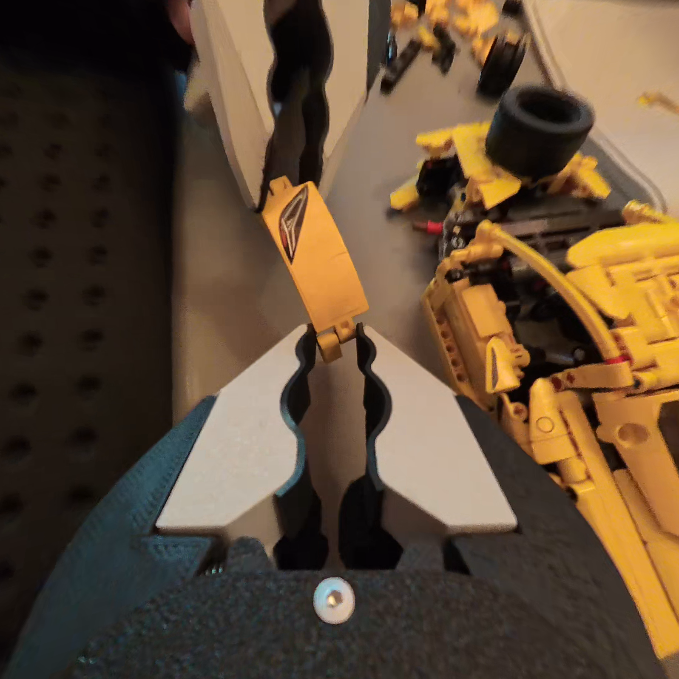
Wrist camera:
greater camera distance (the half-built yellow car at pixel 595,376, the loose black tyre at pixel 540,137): the loose black tyre
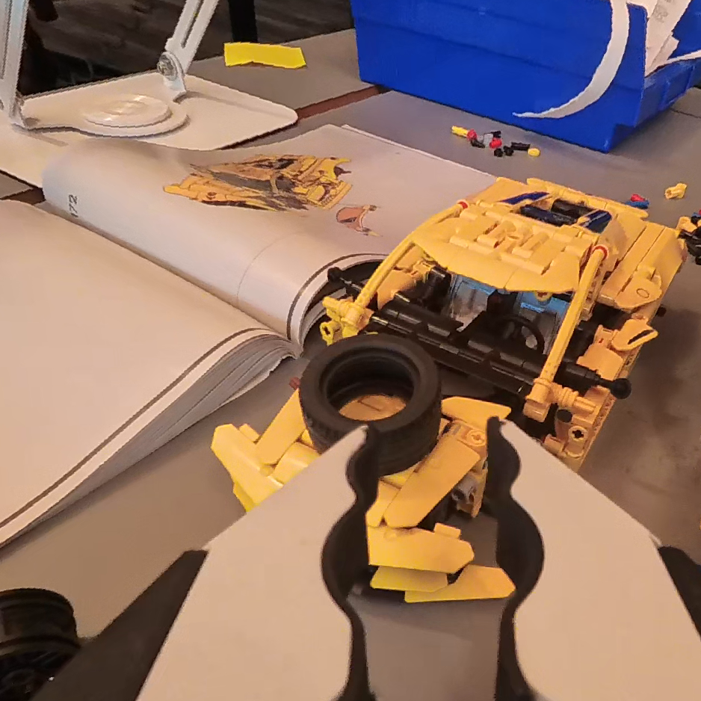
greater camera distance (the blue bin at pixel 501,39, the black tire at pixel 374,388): the blue bin
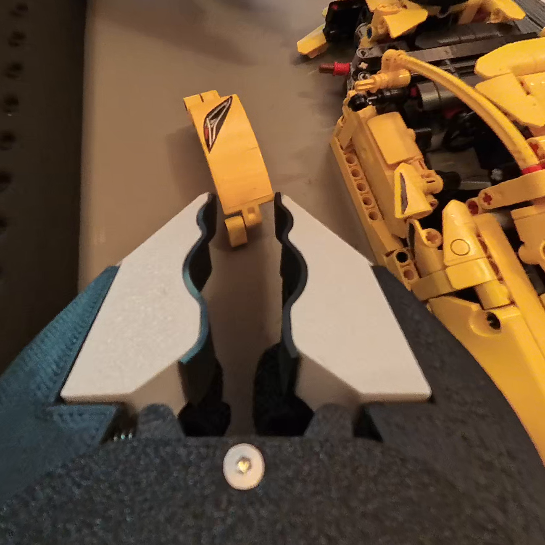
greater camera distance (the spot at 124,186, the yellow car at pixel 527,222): the spot at 124,186
